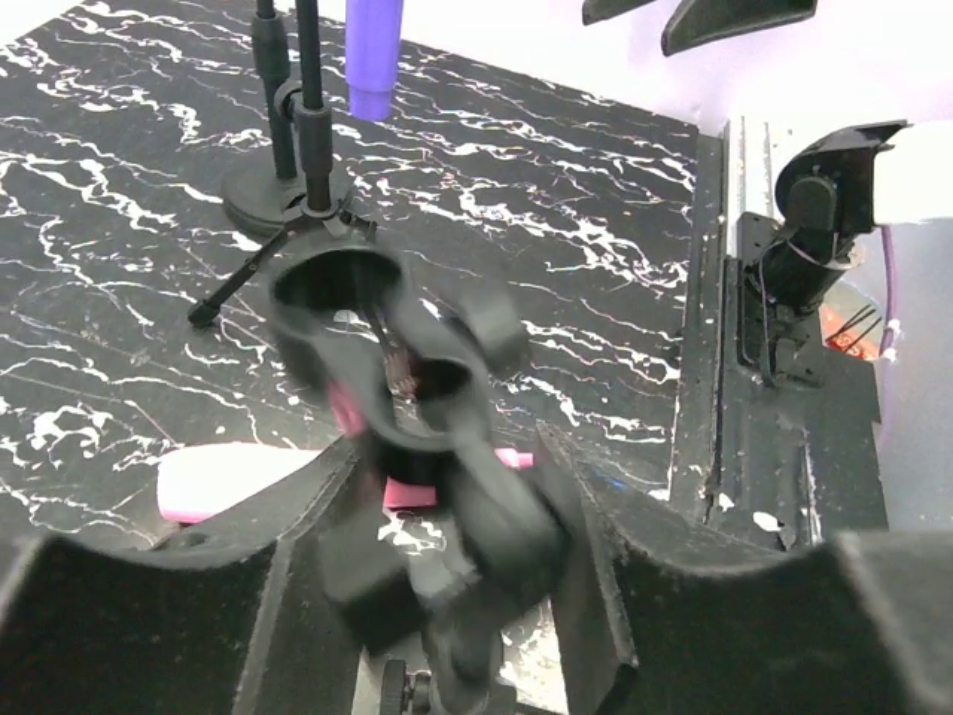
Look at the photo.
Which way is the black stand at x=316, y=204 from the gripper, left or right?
From what I can see, left.

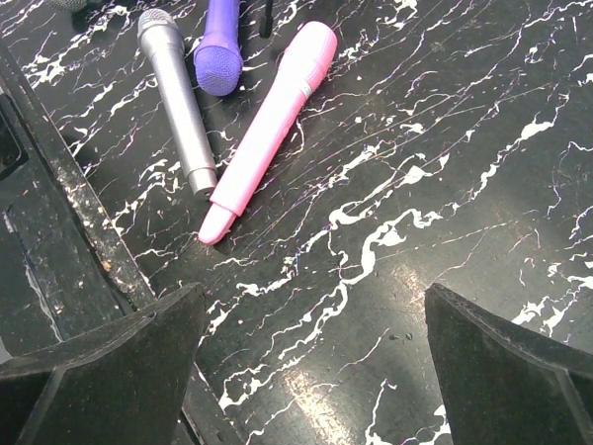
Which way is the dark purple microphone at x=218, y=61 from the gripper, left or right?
From what I can see, left.

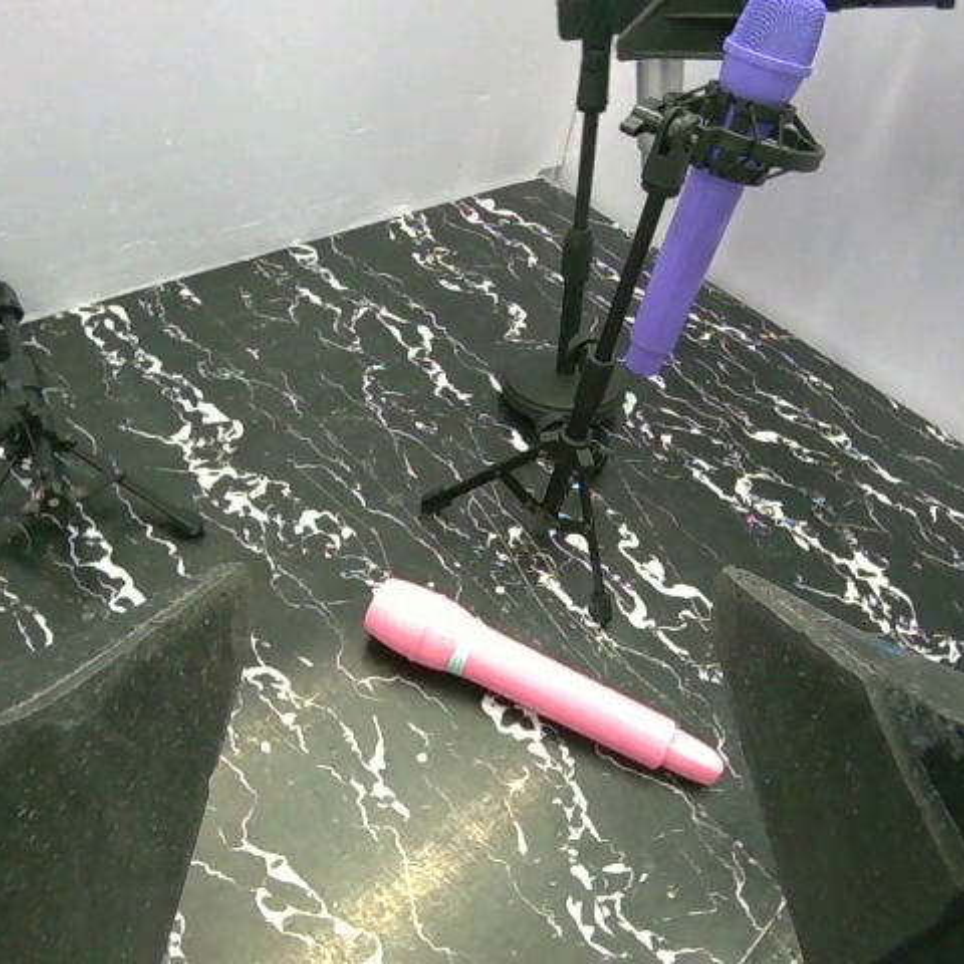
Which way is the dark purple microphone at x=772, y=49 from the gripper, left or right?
From what I can see, right.

